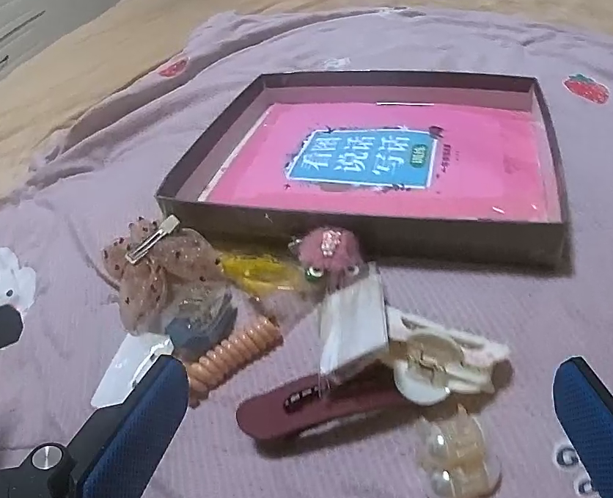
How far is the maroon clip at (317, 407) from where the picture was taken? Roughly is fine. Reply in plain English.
Depth: 22 cm.
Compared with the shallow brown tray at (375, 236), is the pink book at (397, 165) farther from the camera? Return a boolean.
true
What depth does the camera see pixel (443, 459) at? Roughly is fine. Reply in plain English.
The camera is 18 cm from pixel (443, 459).
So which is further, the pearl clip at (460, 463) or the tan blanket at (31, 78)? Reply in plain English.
The farther one is the tan blanket.
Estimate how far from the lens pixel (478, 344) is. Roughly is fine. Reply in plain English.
Roughly 23 cm.
